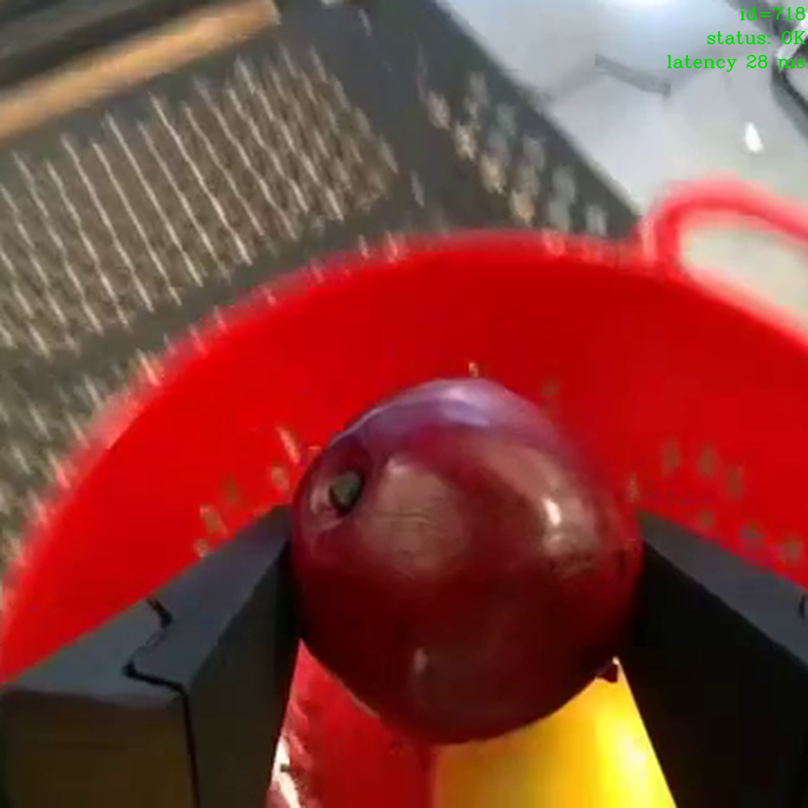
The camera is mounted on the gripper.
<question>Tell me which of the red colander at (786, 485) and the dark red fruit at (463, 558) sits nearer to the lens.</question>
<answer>The dark red fruit.</answer>
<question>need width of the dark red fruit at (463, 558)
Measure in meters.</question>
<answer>About 0.042 m.</answer>
